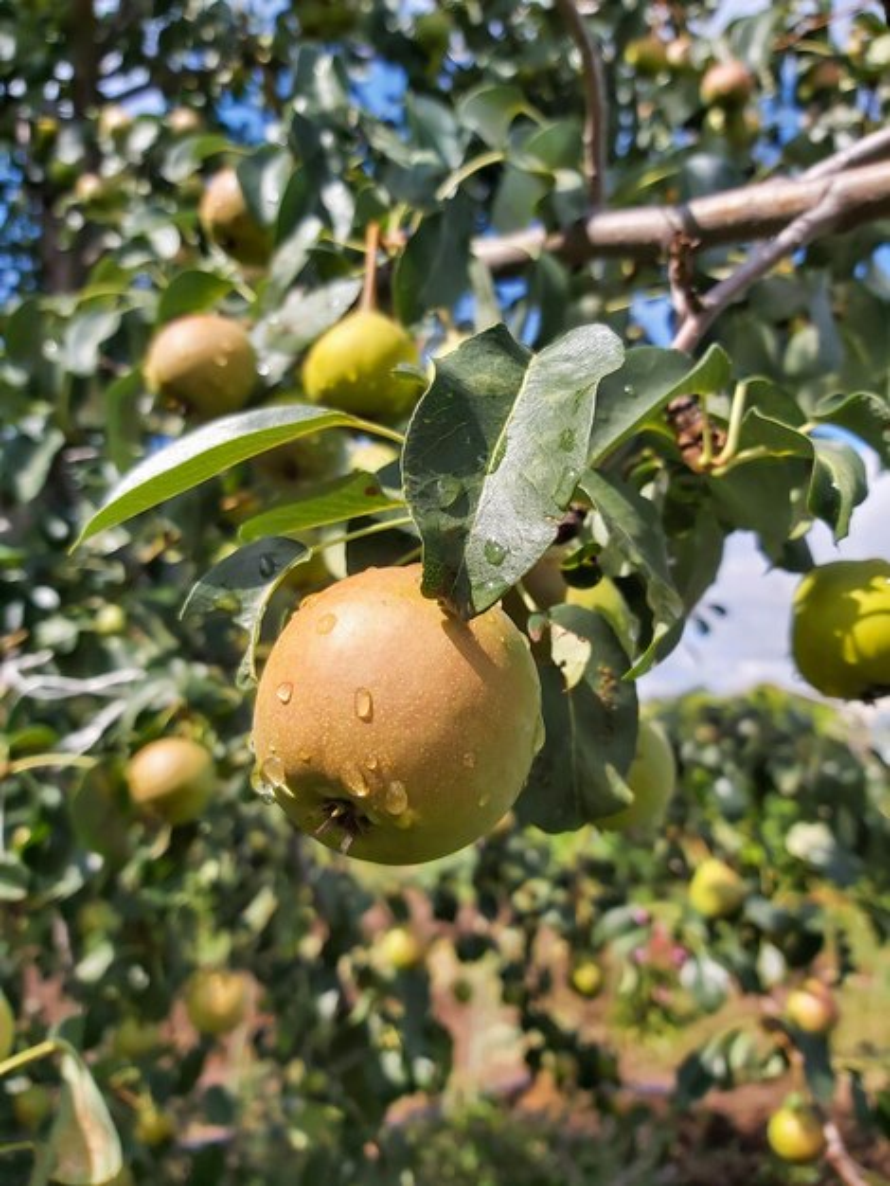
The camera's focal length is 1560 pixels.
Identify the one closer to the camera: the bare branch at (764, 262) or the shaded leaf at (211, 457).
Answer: shaded leaf
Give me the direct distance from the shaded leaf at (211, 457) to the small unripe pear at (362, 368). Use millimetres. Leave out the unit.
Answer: 188
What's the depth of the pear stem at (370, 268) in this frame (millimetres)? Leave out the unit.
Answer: 610
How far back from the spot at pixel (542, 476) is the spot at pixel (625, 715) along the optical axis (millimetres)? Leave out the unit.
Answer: 69
